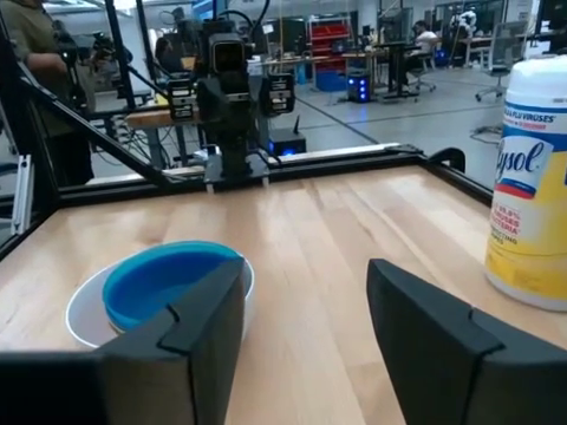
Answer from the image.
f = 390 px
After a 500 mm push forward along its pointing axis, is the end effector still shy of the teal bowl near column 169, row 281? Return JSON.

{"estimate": false}

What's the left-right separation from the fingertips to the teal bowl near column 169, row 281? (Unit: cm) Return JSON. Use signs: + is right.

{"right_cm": -11.2}

